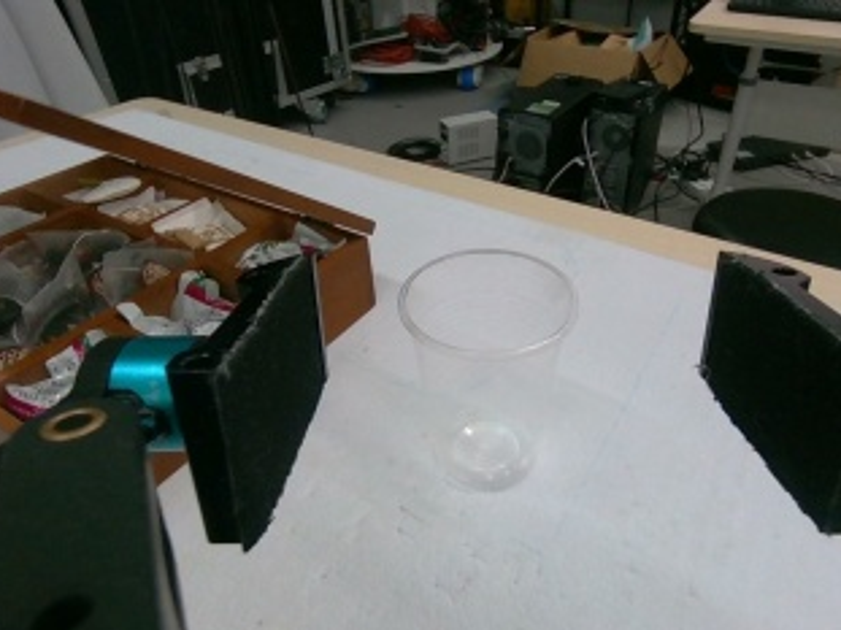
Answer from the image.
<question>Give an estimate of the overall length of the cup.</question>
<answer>roughly 104mm</answer>
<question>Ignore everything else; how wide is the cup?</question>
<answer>roughly 55mm</answer>
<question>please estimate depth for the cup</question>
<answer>roughly 267mm</answer>
